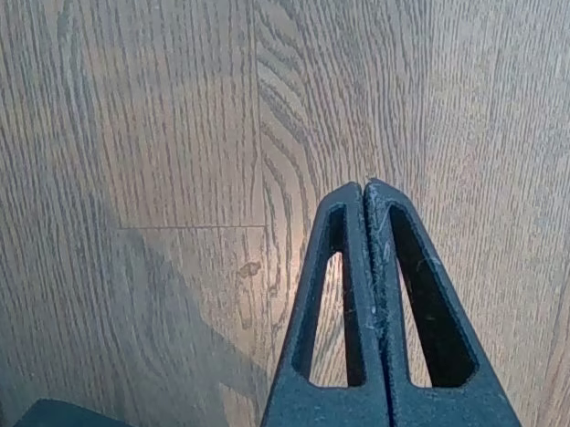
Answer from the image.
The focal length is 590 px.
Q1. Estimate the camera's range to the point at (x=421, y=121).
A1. 43.2cm

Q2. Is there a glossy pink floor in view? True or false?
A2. false

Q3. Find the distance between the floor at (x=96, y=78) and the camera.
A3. 43.9cm

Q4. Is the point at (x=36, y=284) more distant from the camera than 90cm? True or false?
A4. false

